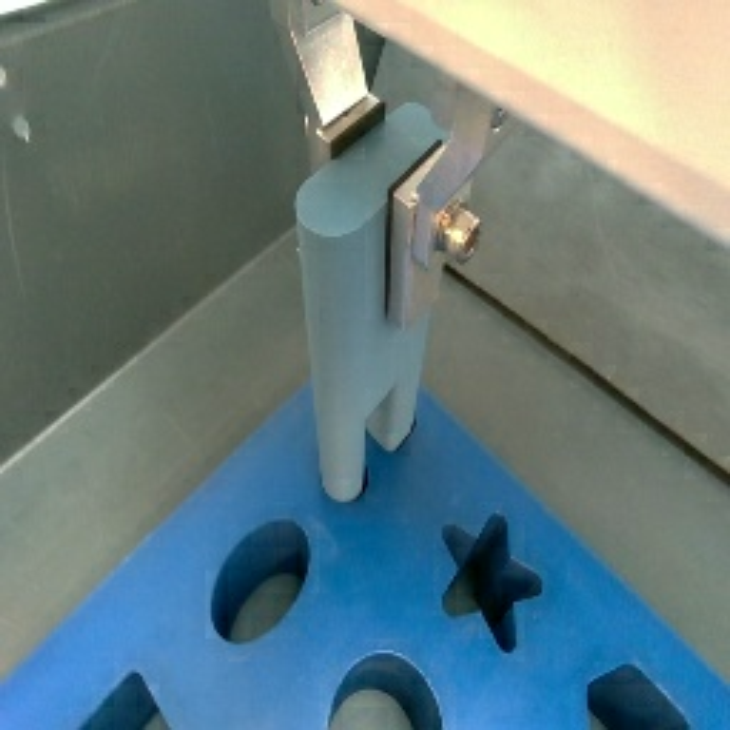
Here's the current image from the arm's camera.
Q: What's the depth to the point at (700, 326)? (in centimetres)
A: 28.8cm
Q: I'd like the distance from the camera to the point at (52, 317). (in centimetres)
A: 25.7cm
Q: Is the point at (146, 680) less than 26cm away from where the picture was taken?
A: yes
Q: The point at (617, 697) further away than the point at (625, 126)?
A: yes
